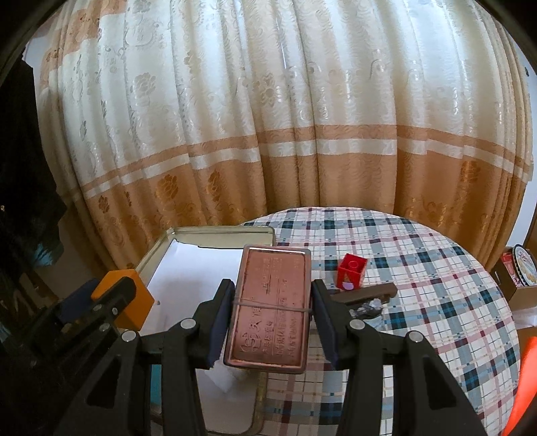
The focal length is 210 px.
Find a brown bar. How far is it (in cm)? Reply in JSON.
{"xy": [269, 327], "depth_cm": 9.7}
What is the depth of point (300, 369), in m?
0.085
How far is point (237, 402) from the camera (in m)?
0.145
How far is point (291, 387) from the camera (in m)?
0.162
